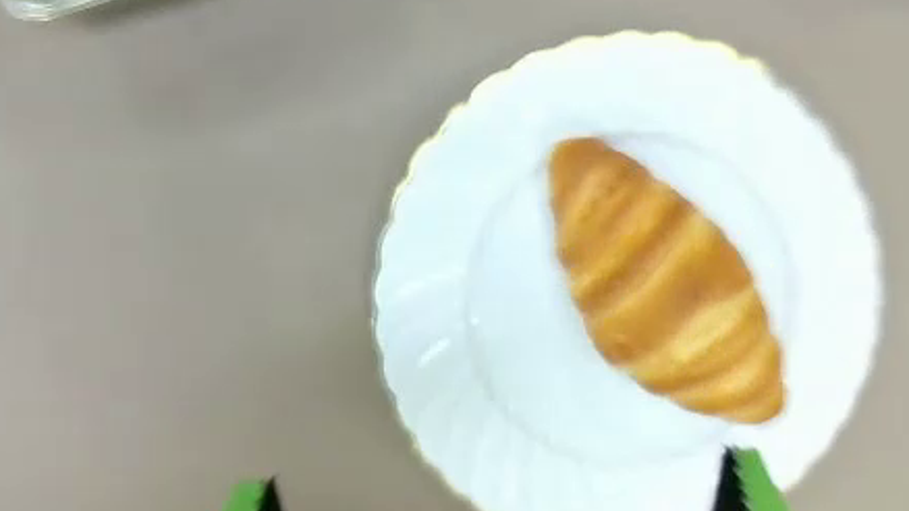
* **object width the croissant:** 6.6 centimeters
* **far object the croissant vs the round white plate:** the round white plate
